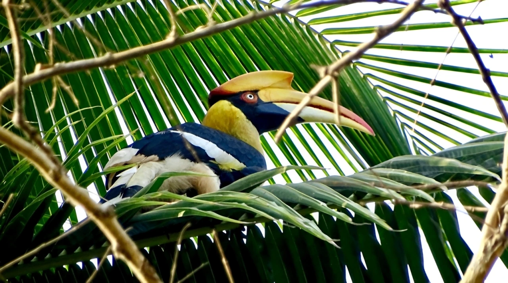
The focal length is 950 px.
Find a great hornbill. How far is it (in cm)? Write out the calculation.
Location: (220, 137)
Opposite edges: (106, 186), (330, 101)
Apparent size = sqrt((330 - 106)^2 + (186 - 101)^2) = 240 px
Real size: about 50.0 cm
Depth = focal length * real size / apparent size = 950 * 50.0 / 240 = 197.9 cm
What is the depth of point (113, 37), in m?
2.085
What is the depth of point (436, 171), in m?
1.532
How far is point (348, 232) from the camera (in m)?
1.528
